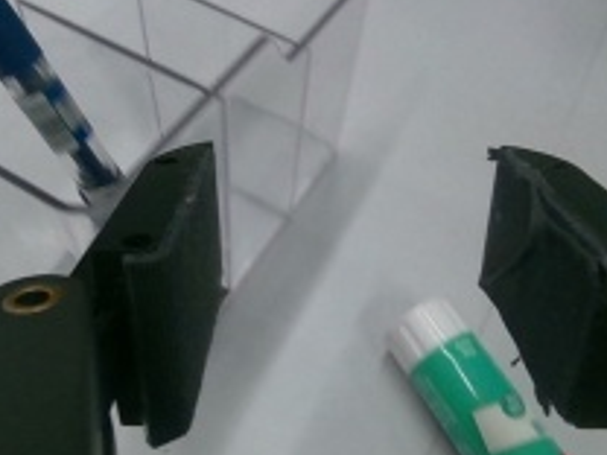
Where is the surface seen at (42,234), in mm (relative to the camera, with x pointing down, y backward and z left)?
(2, -127, 52)

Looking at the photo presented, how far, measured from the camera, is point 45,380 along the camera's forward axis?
6.3 centimetres

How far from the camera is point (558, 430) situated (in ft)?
0.657

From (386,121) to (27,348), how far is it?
223mm

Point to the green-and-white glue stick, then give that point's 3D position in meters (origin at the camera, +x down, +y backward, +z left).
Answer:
(503, 444), at (0.061, -0.174, -0.056)

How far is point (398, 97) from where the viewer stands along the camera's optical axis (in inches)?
11.08

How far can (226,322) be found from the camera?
0.700 ft

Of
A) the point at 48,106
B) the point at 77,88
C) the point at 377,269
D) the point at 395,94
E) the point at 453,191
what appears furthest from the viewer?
the point at 395,94

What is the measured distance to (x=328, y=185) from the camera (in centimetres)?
25.1

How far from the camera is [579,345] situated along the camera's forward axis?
0.086 metres

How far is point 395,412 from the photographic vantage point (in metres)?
0.200

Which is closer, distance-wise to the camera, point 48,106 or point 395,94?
point 48,106

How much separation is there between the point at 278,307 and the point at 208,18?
96 millimetres

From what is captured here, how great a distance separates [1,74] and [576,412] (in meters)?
0.128

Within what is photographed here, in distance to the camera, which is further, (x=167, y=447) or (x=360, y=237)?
(x=360, y=237)

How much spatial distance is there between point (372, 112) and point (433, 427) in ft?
0.450

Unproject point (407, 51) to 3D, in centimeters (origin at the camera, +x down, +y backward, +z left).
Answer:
(-8.3, -30.1, -4.9)

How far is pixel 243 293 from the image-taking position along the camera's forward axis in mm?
220
